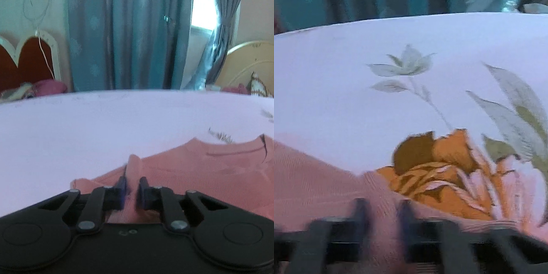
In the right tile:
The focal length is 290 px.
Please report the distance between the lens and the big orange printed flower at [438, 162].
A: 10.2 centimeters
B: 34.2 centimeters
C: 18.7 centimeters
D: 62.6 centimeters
C: 18.7 centimeters
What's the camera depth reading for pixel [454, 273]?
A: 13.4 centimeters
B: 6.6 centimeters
B: 6.6 centimeters
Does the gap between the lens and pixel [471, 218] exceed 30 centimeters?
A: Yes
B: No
B: No
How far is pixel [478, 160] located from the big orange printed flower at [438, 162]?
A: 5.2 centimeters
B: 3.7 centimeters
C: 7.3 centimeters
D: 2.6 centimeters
D: 2.6 centimeters
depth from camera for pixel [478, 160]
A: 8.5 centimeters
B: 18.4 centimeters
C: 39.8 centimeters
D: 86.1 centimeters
B: 18.4 centimeters
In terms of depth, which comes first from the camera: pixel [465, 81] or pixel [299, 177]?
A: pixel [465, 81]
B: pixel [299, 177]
B: pixel [299, 177]
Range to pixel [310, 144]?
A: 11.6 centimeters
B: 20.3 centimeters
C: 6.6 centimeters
B: 20.3 centimeters
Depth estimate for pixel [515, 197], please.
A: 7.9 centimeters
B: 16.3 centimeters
B: 16.3 centimeters
